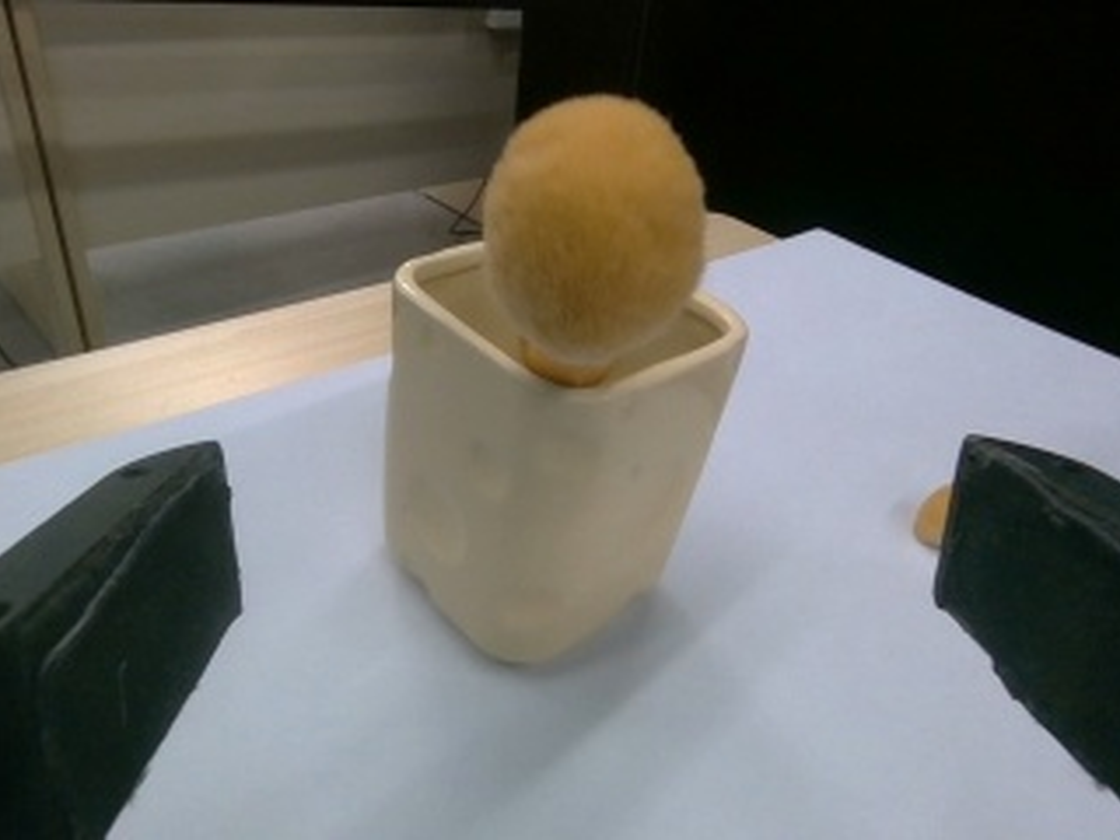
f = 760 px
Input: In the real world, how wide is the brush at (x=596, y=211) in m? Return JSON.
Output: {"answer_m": 0.038}
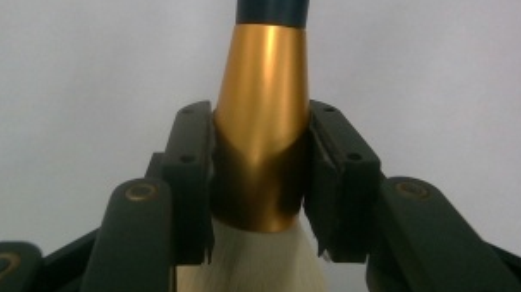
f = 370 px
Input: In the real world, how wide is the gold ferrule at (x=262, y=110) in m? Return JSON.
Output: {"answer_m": 0.019}
